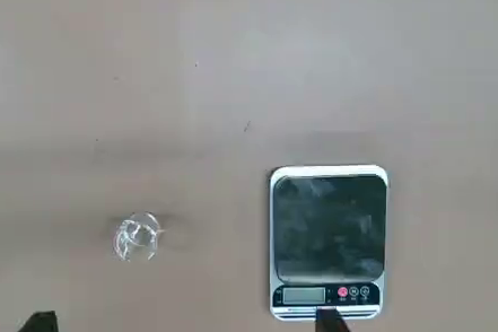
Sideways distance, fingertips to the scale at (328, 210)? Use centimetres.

right: 14.4 centimetres

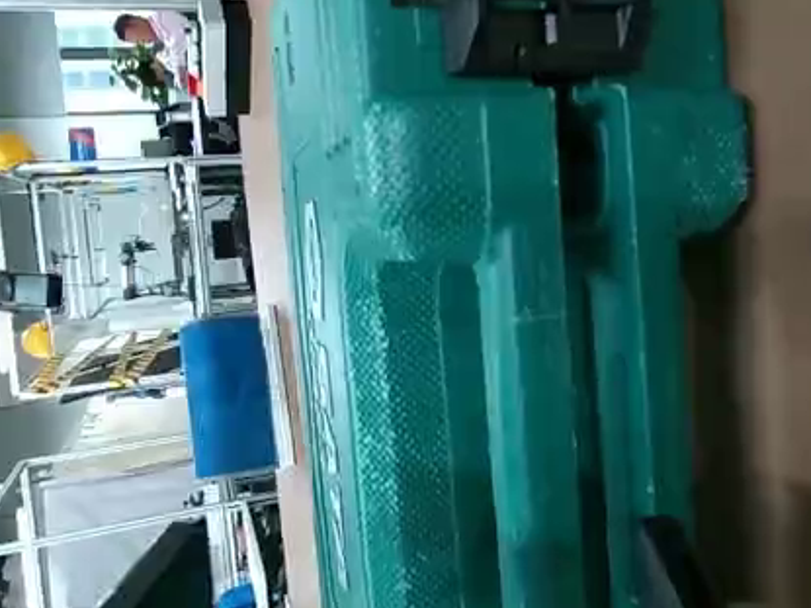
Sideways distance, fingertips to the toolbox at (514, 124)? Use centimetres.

right: 1.7 centimetres

